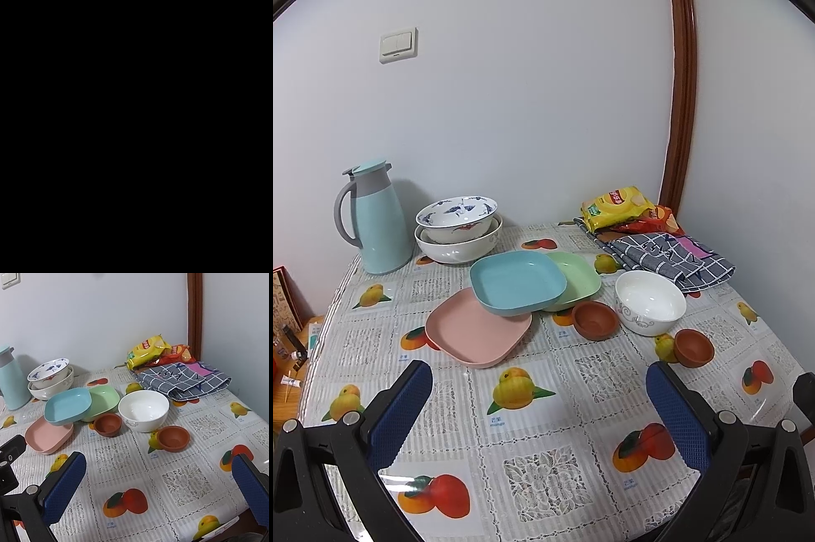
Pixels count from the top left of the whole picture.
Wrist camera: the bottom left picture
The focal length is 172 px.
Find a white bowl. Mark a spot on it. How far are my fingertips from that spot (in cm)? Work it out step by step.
Where the fingertips would meet: pixel (160, 452), depth ≈ 12.9 cm
White bowl: pixel (144, 414), depth ≈ 46.0 cm
Ahead = object depth − fingertip depth = 46.0 − 12.9 = 33.1 cm
Right of the fingertips ≈ -4.1 cm
Down from the fingertips ≈ -1.1 cm
Straight-line distance = √(ahead² + right² + down²) = √(33.1² + (-4.1)² + (-1.1)²) = 33.4 cm
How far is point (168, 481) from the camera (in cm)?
30.9
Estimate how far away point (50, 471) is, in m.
0.316
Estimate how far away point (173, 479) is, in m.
0.312
